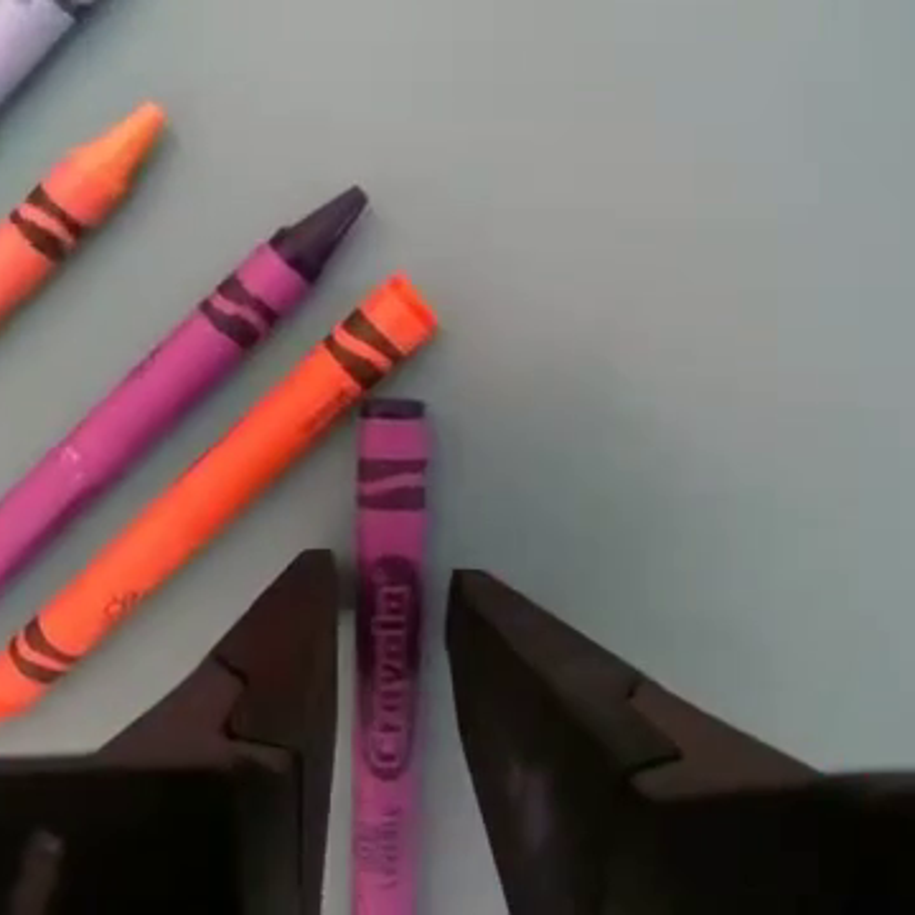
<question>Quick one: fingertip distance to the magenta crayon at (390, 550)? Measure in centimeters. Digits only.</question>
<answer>1.5</answer>
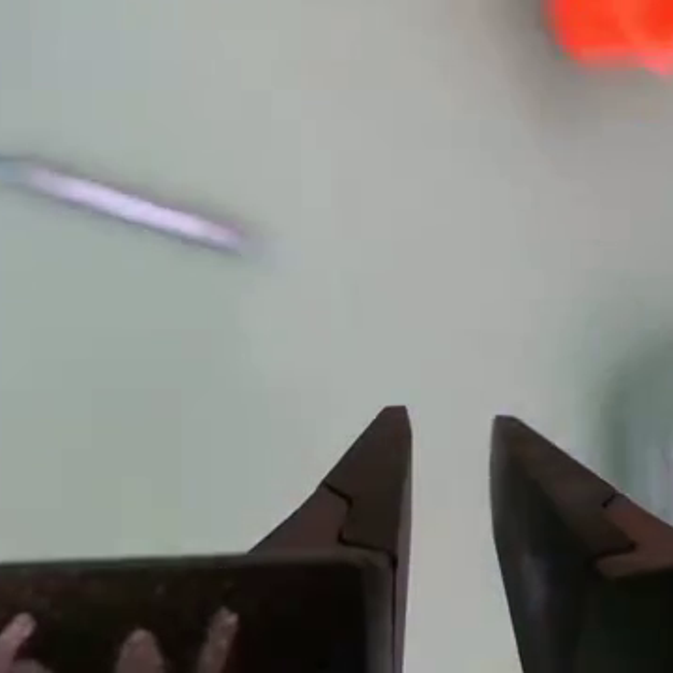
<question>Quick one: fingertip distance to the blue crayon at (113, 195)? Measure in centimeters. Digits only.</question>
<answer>14.8</answer>
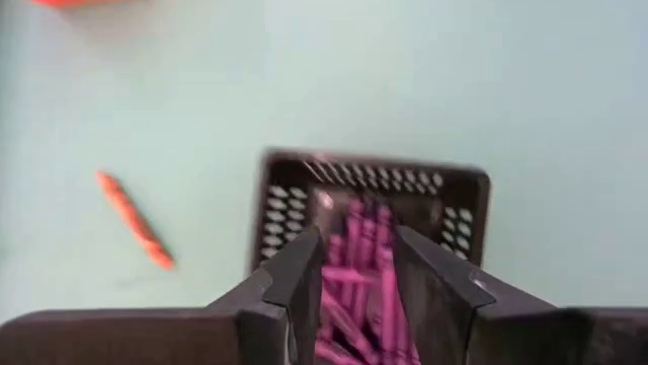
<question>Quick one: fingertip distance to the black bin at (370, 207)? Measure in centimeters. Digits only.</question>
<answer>9.7</answer>
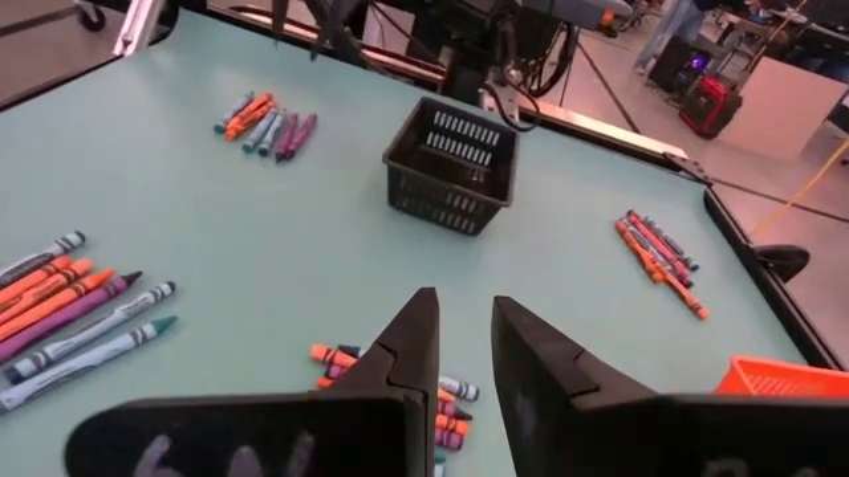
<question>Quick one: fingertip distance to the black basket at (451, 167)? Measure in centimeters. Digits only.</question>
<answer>37.9</answer>
